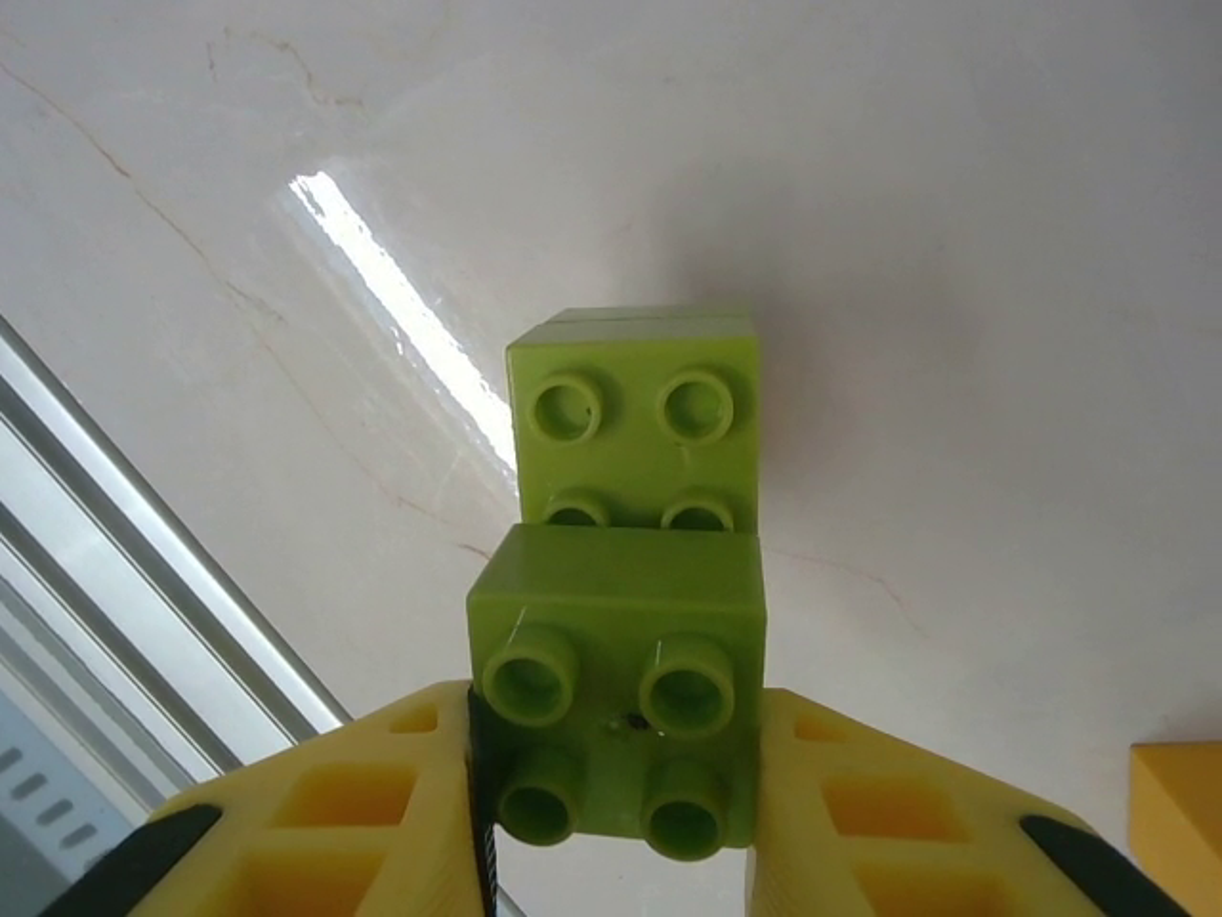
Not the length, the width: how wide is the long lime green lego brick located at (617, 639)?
Roughly 1.2 inches.
